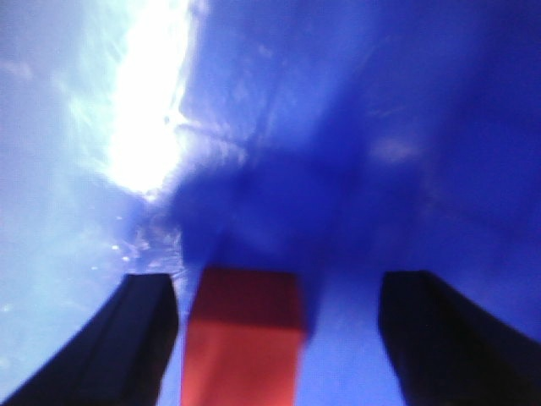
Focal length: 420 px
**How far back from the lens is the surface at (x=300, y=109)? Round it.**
15cm

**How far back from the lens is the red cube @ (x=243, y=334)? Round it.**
12cm

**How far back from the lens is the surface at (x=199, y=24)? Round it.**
14cm

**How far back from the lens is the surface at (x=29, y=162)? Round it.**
15cm

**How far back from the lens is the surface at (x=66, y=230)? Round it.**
15cm

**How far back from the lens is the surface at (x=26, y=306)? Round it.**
16cm

